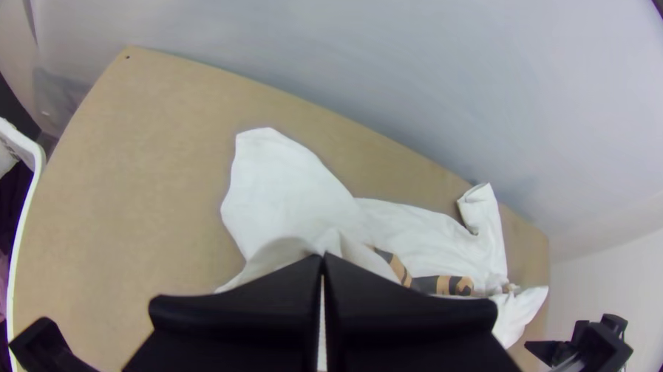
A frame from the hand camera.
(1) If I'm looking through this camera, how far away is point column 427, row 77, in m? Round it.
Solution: 0.32 m
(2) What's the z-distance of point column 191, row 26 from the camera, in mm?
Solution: 270 mm
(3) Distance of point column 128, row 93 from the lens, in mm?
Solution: 257 mm
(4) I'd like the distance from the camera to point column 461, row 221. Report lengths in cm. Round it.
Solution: 42 cm
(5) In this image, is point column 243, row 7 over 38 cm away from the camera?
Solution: no
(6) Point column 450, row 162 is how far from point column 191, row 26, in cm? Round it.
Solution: 52 cm
